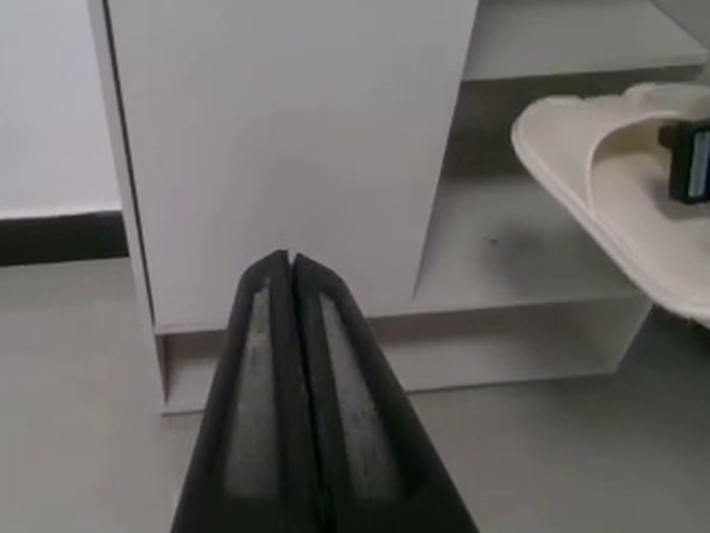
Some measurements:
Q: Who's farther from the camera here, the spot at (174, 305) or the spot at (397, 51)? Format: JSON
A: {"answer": "spot at (174, 305)"}
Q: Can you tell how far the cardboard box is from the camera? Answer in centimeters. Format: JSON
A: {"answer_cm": null}
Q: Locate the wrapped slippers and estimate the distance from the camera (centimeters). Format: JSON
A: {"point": null, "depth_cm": null}
